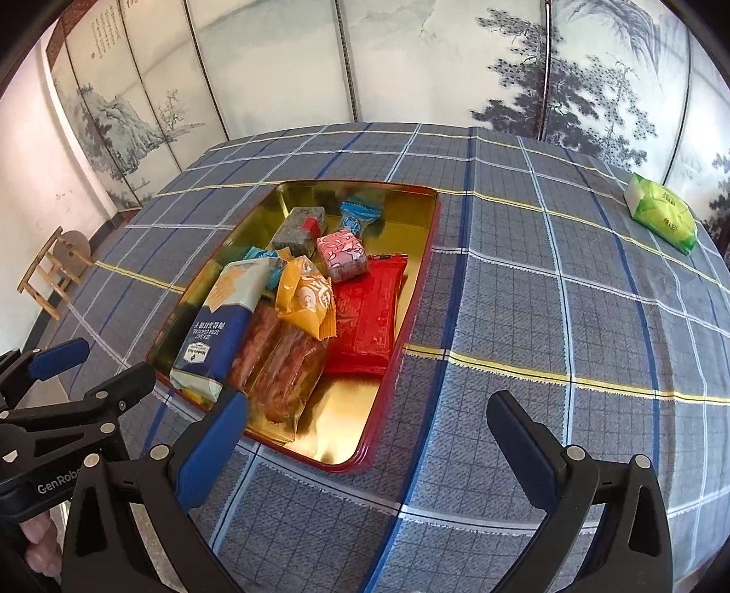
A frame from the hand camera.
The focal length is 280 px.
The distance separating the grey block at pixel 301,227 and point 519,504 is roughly 28.8 centimeters.
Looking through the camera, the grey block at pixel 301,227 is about 26.3 centimeters away.
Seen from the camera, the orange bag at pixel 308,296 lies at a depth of 17.0 centimeters.
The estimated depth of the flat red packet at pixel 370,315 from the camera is 20.5 centimeters.
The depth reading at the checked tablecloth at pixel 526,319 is 20.2 centimeters.
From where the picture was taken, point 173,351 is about 19.2 centimeters away.
